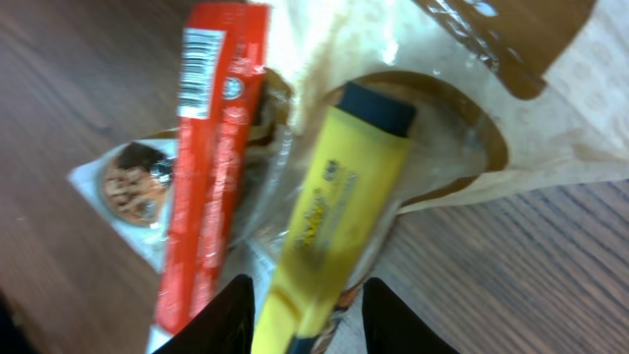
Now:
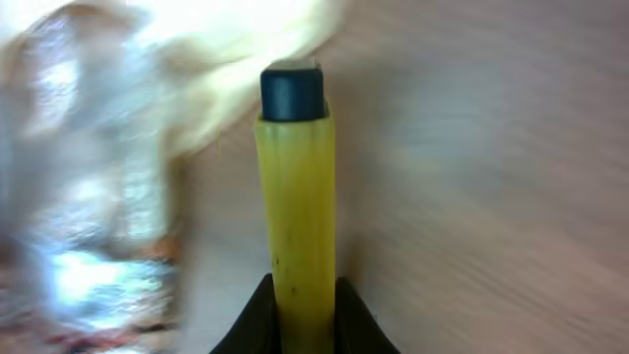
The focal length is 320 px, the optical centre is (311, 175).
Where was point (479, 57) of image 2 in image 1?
out of view
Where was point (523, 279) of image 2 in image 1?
out of view
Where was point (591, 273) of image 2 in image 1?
out of view
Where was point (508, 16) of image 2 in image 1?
out of view
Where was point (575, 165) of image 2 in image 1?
out of view
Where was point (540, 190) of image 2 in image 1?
out of view
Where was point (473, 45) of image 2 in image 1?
out of view
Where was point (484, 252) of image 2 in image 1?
out of view
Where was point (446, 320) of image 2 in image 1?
out of view
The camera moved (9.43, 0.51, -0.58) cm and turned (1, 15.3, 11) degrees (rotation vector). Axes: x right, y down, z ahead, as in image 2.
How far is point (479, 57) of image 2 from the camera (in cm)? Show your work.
In image 1: out of view, so can't triangulate
Depth ≈ 12.4 cm
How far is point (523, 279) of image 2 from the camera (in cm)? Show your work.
In image 1: out of view, so can't triangulate
Depth ≈ 13.2 cm
